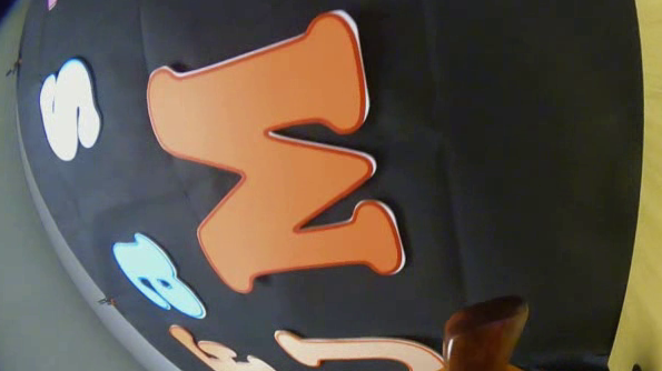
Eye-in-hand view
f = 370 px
**Question:** Tell me the distance between the camera and the spot at [225, 256]. [m] Return JSON.
**Answer:** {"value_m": 0.577}

**Question:** The spoon @ [484, 337] nearer to the lens than the spot at [516, 57]? Return JSON.
**Answer:** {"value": true}

**Question:** How far does the camera sit from the spot at [199, 196], in m? Return JSON.
**Answer:** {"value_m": 0.545}

**Question:** Tell which is farther away: the spot at [356, 14] or the spot at [272, 116]. Return JSON.
**Answer:** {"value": "spot at [272, 116]"}

